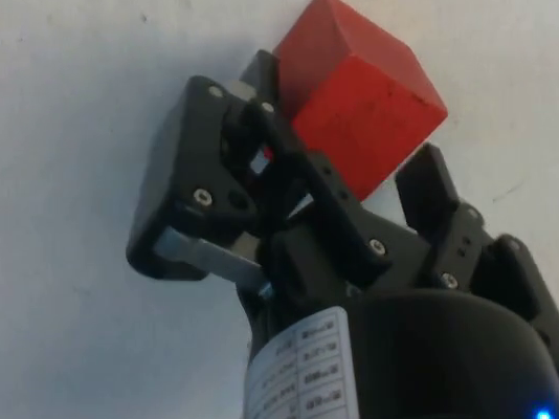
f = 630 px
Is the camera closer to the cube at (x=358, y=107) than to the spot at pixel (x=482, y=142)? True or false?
True
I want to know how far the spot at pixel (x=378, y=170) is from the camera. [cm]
Roughly 23.8 cm from the viewpoint.
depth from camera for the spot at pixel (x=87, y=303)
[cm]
Roughly 33.9 cm.
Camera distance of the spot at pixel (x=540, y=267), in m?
Roughly 0.376 m from the viewpoint.
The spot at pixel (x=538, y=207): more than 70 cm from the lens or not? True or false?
False
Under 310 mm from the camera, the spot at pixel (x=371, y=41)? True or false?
True
